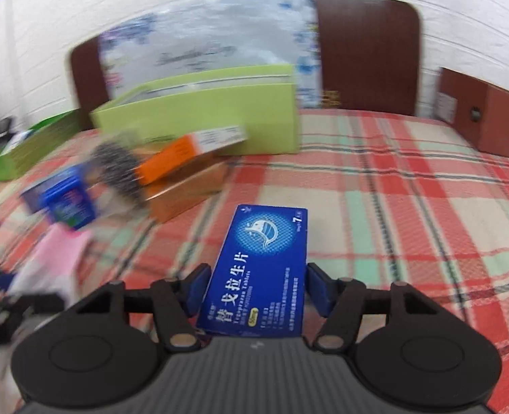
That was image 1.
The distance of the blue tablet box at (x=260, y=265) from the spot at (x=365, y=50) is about 0.433 m.
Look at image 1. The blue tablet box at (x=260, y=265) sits 0.125 m from the camera.
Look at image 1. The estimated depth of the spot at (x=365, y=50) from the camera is 0.355 m.
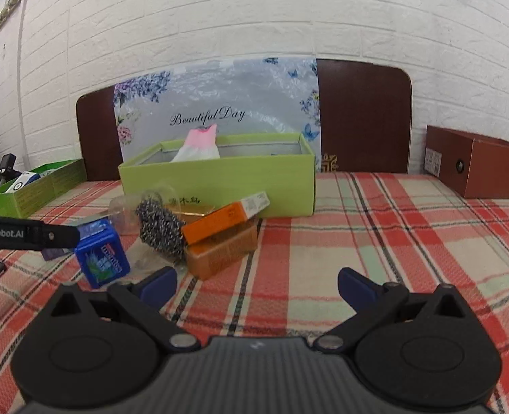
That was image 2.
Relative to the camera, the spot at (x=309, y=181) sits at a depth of 0.310 m.
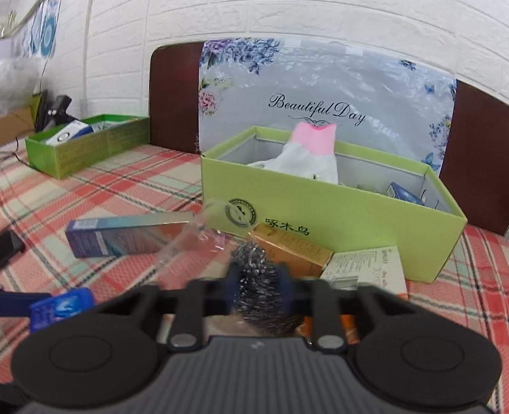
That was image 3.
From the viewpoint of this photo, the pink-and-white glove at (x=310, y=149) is 0.308 m away.
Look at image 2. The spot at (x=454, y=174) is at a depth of 0.355 m.
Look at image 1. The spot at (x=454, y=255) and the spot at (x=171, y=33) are 0.563 m apart.
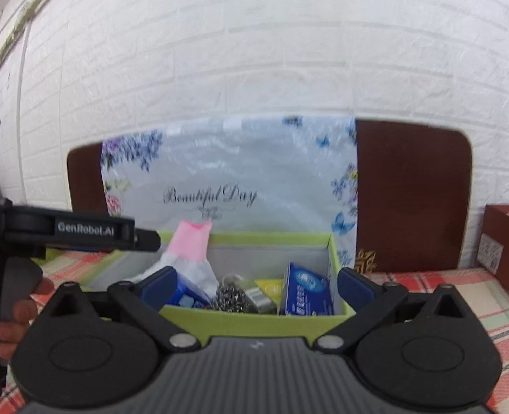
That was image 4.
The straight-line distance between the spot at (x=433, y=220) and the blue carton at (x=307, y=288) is 0.237 m.
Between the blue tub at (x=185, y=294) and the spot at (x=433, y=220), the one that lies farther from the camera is the spot at (x=433, y=220).
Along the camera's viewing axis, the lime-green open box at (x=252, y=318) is 0.176 m out.
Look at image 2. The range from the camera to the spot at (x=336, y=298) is 0.199 m.
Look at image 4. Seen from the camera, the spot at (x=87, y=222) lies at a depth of 0.126 m.
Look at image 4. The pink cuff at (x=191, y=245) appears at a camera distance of 0.304 m.
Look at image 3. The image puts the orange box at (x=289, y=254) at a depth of 0.219 m.
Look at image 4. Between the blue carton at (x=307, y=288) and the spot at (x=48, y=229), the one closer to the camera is the spot at (x=48, y=229).
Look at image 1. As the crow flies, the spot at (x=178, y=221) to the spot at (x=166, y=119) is 0.139 m.
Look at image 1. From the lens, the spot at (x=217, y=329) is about 0.099 m away.
